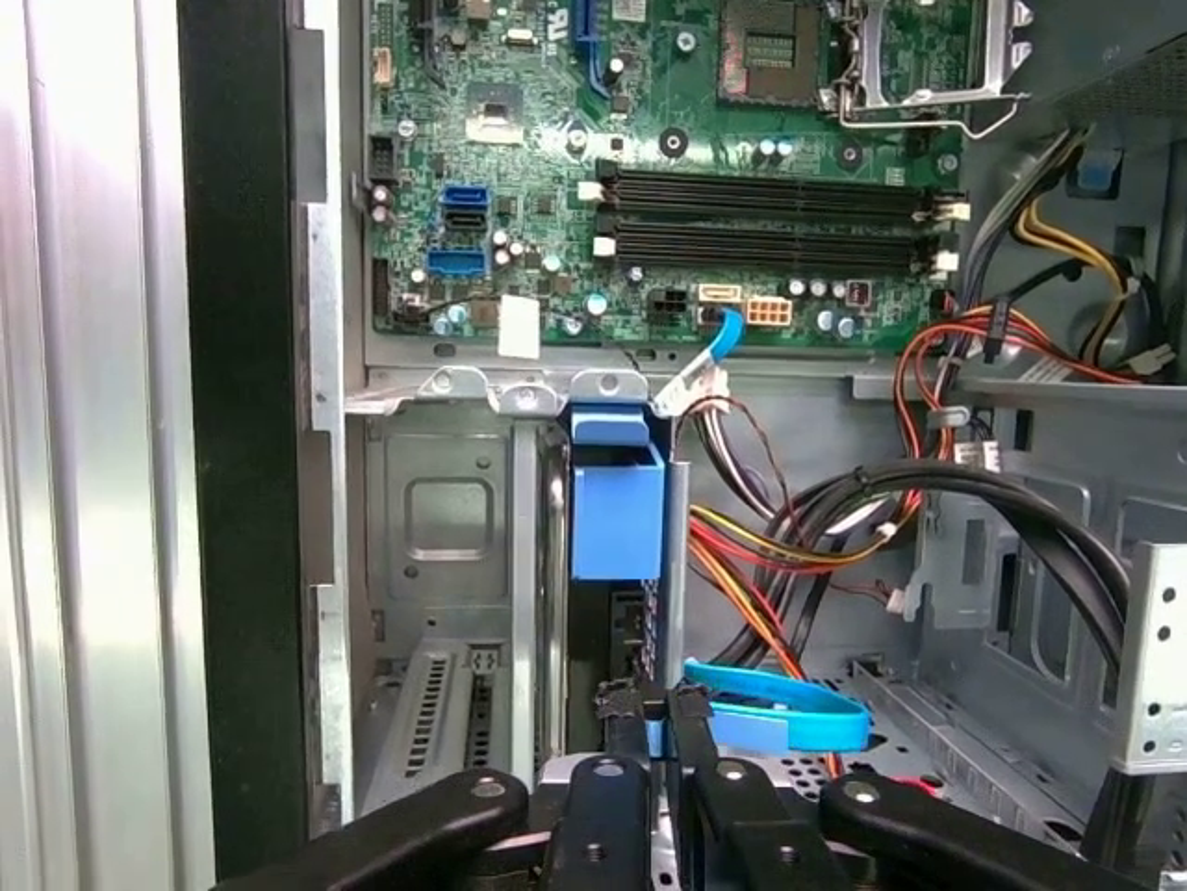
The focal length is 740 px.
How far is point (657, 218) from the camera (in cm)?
29.3
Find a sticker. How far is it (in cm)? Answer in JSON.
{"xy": [516, 310], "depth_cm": 24.6}
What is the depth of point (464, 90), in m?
0.281
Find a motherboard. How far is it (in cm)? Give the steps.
Pixel: (637, 166)
Endpoints: (369, 167), (957, 177)
Span in the image = √((957 − 369)² + (177 − 167)²) = 588 px
Actual span ≈ 24.0 cm
Depth = focal length × actual span / span in the image = 740 × 24.0 / 588 = 30.2 cm
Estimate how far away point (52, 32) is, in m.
0.278
